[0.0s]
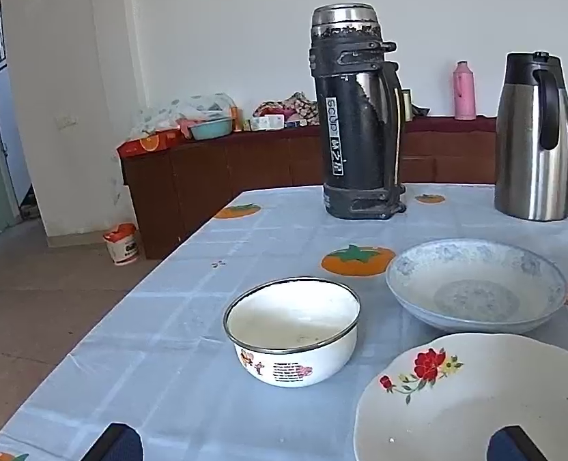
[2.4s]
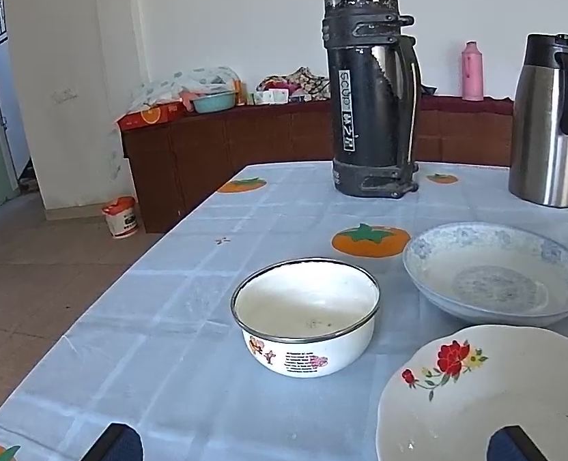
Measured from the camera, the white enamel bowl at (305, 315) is 33.4 cm away.
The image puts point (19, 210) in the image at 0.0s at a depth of 522.3 cm.
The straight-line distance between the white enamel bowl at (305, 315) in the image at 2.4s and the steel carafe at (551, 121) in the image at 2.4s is 44.8 cm.
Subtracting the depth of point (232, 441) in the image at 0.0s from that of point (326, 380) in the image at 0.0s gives 4.7 cm.
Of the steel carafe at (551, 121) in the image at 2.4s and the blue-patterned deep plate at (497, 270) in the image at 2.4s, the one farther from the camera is the steel carafe.
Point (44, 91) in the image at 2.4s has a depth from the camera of 317.8 cm.
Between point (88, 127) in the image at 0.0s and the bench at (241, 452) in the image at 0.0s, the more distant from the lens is point (88, 127) in the image at 0.0s.
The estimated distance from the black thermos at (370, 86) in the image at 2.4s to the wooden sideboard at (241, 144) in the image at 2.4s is 195.1 cm.
